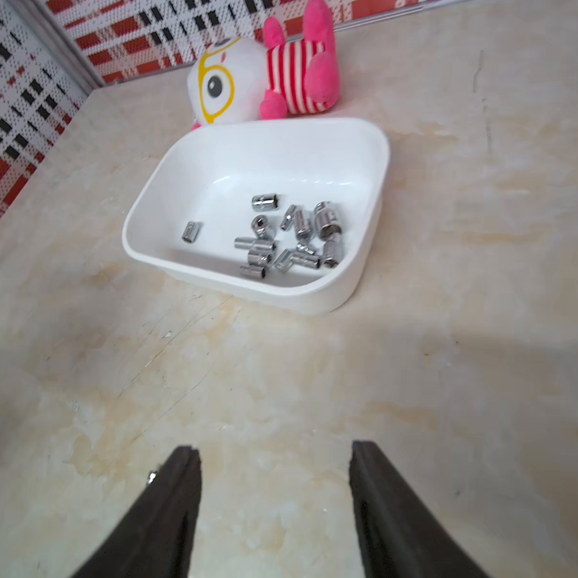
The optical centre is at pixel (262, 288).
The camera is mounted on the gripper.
**Question:** How many metres is the plush doll from the camera along each axis? The axes are x right, y down, z forward; give signed x, y, z.
**Answer:** (-0.022, -0.218, 0.373)

**Question:** In metres, what are the coordinates of the small metal socket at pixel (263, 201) in a camera-aligned frame (x right, y down, z forward) whose origin is the gripper's fingertip point?
**Answer:** (-0.007, -0.134, 0.255)

